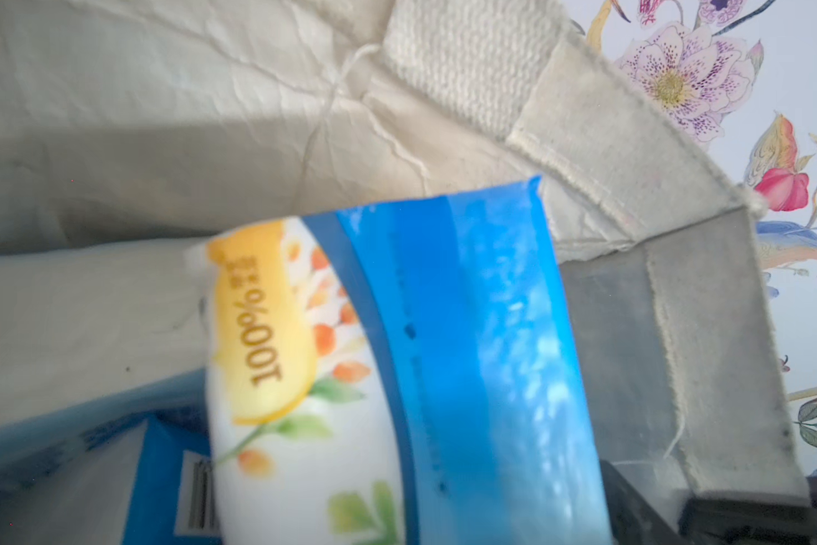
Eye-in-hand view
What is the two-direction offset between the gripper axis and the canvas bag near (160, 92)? left by 64 millimeters, up by 84 millimeters
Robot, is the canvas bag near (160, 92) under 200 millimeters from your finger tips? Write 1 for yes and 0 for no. 1
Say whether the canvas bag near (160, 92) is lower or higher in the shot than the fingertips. higher
